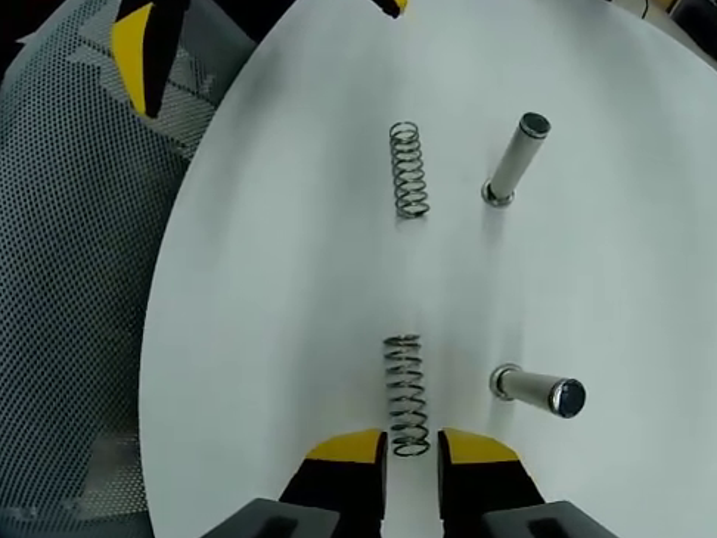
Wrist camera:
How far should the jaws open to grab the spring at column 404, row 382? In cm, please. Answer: about 1.6cm
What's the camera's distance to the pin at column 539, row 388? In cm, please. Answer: about 8.6cm
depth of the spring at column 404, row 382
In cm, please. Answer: about 13.0cm
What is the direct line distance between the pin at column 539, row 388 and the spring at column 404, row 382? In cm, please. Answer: about 6.0cm
